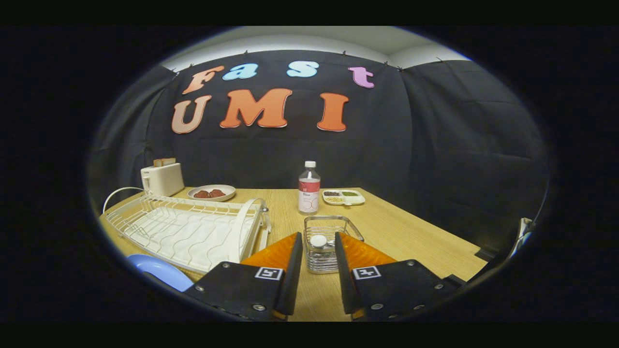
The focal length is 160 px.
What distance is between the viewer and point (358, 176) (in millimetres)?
802

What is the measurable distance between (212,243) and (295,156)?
0.57 metres

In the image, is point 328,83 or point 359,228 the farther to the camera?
point 328,83

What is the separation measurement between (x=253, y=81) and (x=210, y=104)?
261 mm

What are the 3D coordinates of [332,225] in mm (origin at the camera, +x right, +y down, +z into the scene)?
(50, 132, 382)

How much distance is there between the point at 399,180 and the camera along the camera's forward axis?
2.751 ft

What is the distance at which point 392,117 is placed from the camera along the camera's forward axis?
2.445 ft

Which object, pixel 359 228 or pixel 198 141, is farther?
pixel 198 141

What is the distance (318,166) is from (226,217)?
1.659 feet

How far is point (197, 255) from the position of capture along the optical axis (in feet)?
0.67

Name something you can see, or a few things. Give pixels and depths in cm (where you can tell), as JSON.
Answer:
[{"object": "white toaster", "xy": [162, 177]}, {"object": "white divided dish", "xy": [344, 197], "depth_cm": 57.2}, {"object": "clear bottle", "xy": [308, 188]}, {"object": "wire basket", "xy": [328, 241]}, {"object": "wooden table", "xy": [406, 232], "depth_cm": 34.5}, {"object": "light blue plate", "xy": [157, 270]}]

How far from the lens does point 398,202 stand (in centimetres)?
87.2

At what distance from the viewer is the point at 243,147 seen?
2.256 ft

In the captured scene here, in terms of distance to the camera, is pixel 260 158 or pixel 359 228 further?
pixel 260 158

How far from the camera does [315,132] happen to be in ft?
2.36

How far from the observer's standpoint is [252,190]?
2.170 ft

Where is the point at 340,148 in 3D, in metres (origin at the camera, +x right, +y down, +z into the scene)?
(0.135, -0.180, 0.756)

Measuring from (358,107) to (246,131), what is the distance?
0.57m
